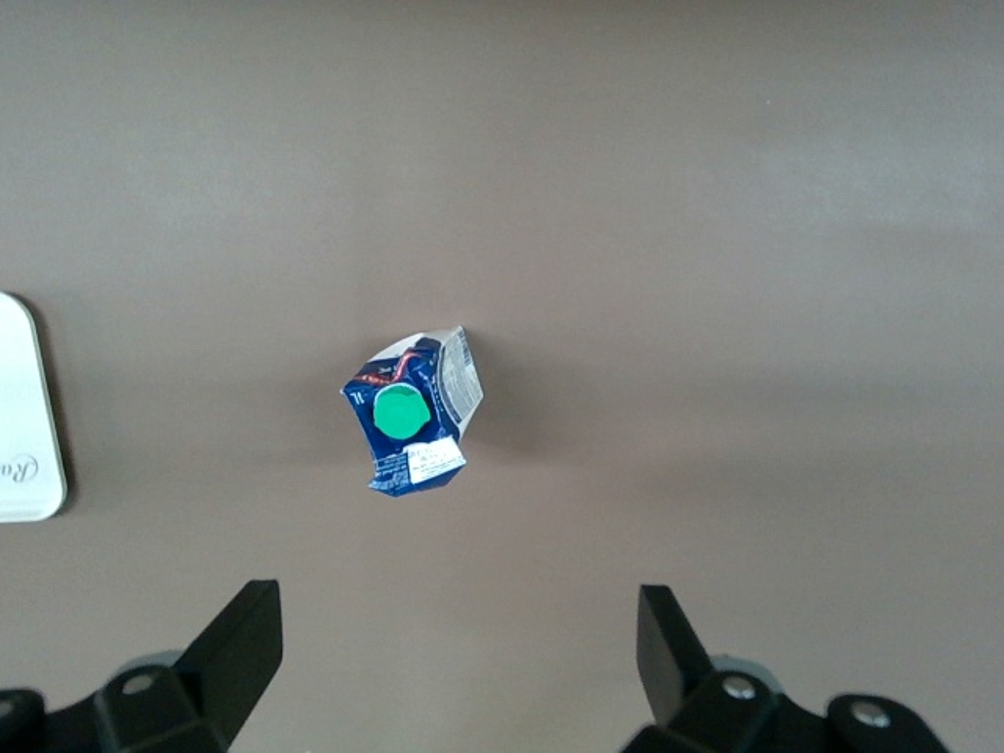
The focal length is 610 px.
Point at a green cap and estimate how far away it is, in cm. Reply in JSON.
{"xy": [402, 414], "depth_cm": 37.5}
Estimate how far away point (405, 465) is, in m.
0.383
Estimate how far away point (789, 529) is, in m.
0.586
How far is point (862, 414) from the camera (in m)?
0.563
